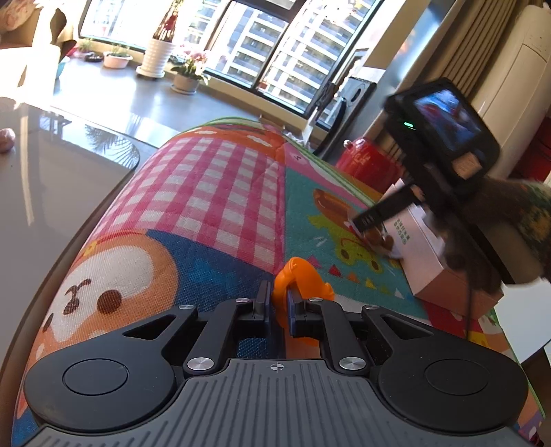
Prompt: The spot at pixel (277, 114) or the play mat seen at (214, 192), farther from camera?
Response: the spot at pixel (277, 114)

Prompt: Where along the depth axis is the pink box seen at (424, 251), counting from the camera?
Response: 28.3 cm

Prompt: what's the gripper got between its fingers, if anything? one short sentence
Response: It has a rounded orange object with a pale part between its fingers.

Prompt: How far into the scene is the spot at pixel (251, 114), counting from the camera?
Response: 246.4 cm

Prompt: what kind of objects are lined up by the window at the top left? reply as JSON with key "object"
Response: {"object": "potted plants"}

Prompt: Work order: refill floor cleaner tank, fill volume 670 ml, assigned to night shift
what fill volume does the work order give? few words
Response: 670 ml

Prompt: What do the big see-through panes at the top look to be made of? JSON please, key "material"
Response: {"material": "glass"}

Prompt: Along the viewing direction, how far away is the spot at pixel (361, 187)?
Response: 49.4 cm

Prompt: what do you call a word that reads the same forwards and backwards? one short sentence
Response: It's called a palindrome.

